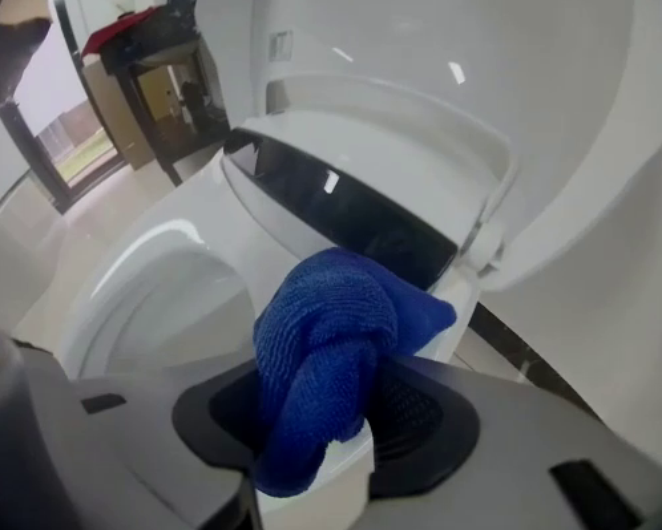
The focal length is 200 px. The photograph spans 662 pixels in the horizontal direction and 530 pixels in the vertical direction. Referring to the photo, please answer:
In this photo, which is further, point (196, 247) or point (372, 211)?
point (196, 247)

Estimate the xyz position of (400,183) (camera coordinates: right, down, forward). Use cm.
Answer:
(5.4, -6.1, 14.1)

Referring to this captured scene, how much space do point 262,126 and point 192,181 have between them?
134 millimetres

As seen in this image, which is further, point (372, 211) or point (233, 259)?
point (233, 259)

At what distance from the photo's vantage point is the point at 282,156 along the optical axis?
0.597ft

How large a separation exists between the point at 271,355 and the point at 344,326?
0.096ft

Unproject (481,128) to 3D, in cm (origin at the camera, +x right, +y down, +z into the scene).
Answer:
(11.1, -9.5, 10.4)

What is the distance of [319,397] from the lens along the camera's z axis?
0.07m

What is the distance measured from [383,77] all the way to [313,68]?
93 millimetres

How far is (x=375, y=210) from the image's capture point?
0.458ft

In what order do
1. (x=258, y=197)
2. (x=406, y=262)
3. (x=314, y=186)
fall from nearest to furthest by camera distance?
(x=406, y=262) < (x=314, y=186) < (x=258, y=197)

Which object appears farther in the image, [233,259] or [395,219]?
[233,259]

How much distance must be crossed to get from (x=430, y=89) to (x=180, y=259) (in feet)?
1.09

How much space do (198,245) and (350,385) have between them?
238 mm

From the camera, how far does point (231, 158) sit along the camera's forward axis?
0.745 ft

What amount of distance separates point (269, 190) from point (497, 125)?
0.21m

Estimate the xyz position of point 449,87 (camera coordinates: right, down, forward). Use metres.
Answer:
(0.090, -0.128, 0.100)

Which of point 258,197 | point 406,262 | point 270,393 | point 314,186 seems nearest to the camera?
point 270,393

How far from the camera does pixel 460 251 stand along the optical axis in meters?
0.12

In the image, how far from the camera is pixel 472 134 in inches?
4.44

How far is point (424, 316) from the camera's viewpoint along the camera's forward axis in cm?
10.4

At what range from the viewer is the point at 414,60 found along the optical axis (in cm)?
10.3

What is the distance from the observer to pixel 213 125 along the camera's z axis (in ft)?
2.20
